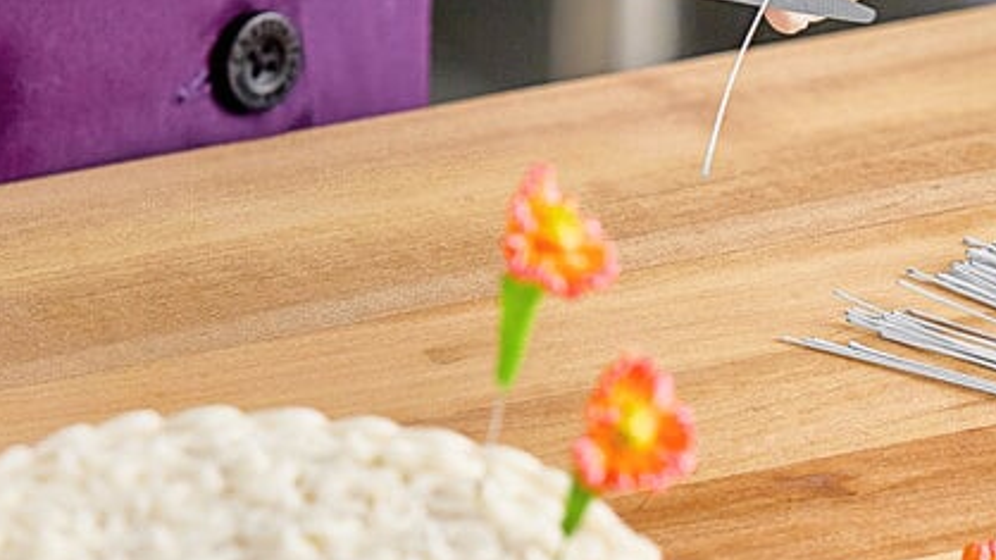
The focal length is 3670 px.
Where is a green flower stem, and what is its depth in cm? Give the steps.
Position in the image: (515, 325)
Endpoints: (503, 389), (523, 282)
Span in pixels = sqrt((523 - 503)^2 + (389 - 282)^2) = 109 px
Real span ≈ 1.8 cm
Depth = focal length * real span / span in pixels = 3670 * 1.8 / 109 = 60.6 cm
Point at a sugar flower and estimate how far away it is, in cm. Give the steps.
Position in the image: (546, 260)
Endpoints: (506, 387), (556, 172)
Span in pixels = sqrt((556 - 506)^2 + (387 - 172)^2) = 221 px
Real span ≈ 3.6 cm
Depth = focal length * real span / span in pixels = 3670 * 3.6 / 221 = 59.8 cm
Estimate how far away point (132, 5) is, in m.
0.96
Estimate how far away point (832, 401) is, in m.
0.77
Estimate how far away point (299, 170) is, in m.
0.89
